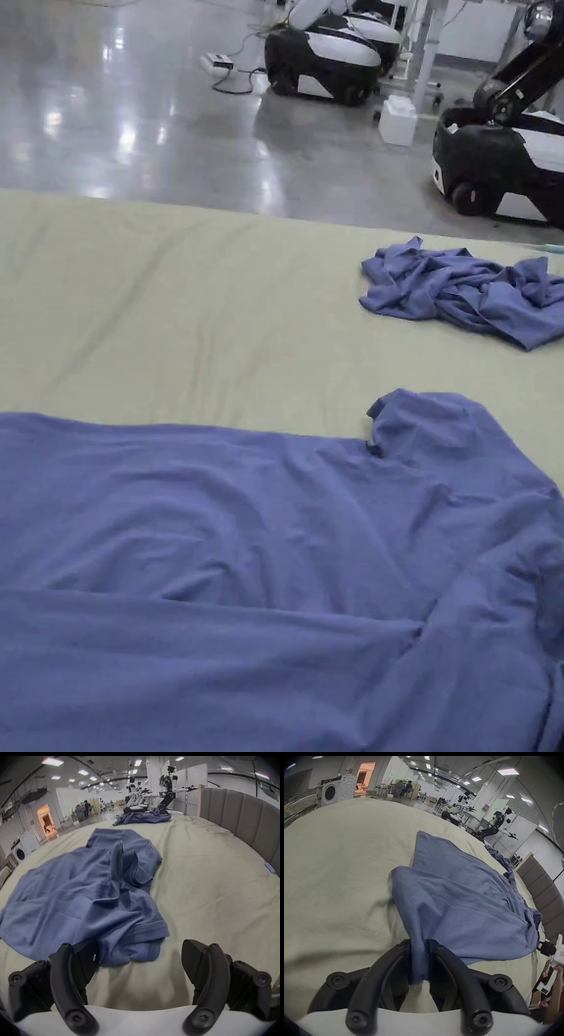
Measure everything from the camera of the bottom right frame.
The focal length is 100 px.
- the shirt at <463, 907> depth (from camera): 6.3 in.
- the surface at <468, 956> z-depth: 4.6 in.
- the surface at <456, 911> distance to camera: 5.9 in.
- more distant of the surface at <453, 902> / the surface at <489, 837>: The surface at <489, 837>.
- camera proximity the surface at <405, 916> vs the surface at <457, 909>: The surface at <405, 916>.
